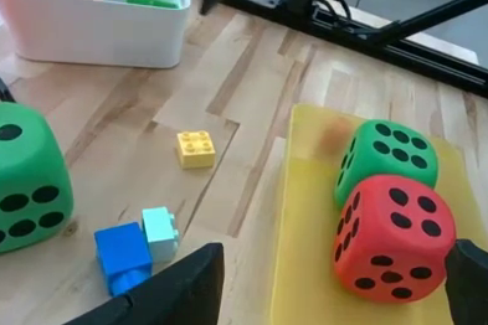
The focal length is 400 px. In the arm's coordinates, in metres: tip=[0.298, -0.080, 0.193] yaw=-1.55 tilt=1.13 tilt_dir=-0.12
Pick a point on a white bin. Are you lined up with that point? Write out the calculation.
White bin: at (94, 16)
Spot straight below the gripper: below the picture
Gap right in the picture: about -0.189 m
Gap up in the picture: about 0.364 m
Picture right, in the arm's axes = (cos(yaw), sin(yaw)) = (cos(-1.55), sin(-1.55)) = (0.021, -1.000)
Picture up, in the arm's axes = (-sin(yaw), cos(yaw)) = (1.000, 0.021)
Move = gap right * picture right + gap up * picture up = -0.189 * (0.021, -1.000) + 0.364 * (1.000, 0.021) = (0.360, 0.197) m
Goal = tip + move = (0.298, -0.080) + (0.360, 0.197) = (0.658, 0.117) m
Length of the move = sqrt(0.360^2 + 0.197^2) = 0.410 m
Lined up (within 0.02 m)? 0.410 >= 0.02, so no
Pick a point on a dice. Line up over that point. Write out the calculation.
Dice: at (394, 236)
Spot straight below the gripper: below the picture
Gap right in the picture: about 0.101 m
Gap up in the picture: about 0.117 m
Picture right, in the arm's axes = (cos(yaw), sin(yaw)) = (cos(-1.55), sin(-1.55)) = (0.021, -1.000)
Picture up, in the arm's axes = (-sin(yaw), cos(yaw)) = (1.000, 0.021)
Move = gap right * picture right + gap up * picture up = 0.101 * (0.021, -1.000) + 0.117 * (1.000, 0.021) = (0.119, -0.099) m
Goal = tip + move = (0.298, -0.080) + (0.119, -0.099) = (0.417, -0.179) m
Length of the move = sqrt(0.119^2 + (-0.099)^2) = 0.155 m
Lined up before the move (within 0.02 m)? 0.155 >= 0.02, so no
